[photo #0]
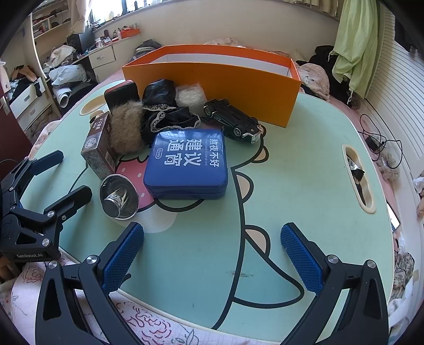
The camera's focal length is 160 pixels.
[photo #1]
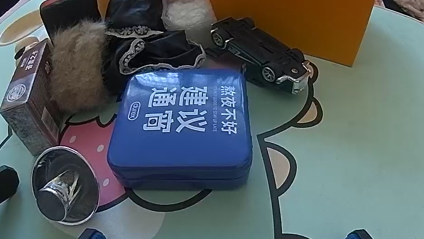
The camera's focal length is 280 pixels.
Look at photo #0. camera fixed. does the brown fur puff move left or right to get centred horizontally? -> right
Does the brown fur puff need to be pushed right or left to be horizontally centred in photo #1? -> right
